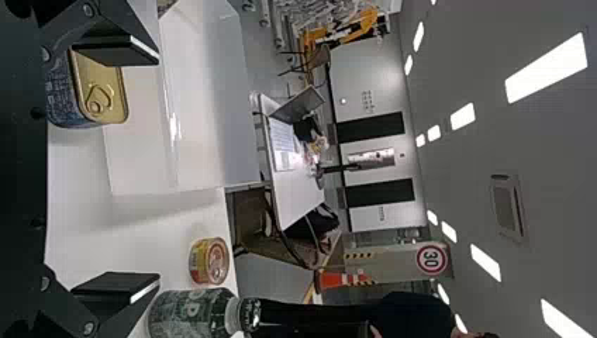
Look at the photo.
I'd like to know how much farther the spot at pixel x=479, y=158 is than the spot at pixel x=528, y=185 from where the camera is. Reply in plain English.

About 1.15 meters.

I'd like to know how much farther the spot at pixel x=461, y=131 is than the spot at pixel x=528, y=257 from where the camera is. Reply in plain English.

About 1.55 meters.

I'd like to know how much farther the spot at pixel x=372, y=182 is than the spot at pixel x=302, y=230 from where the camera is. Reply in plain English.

About 5.15 meters.

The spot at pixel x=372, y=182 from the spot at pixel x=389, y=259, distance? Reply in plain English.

roughly 1.98 meters

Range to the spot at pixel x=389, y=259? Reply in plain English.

Looks like 7.42 meters.

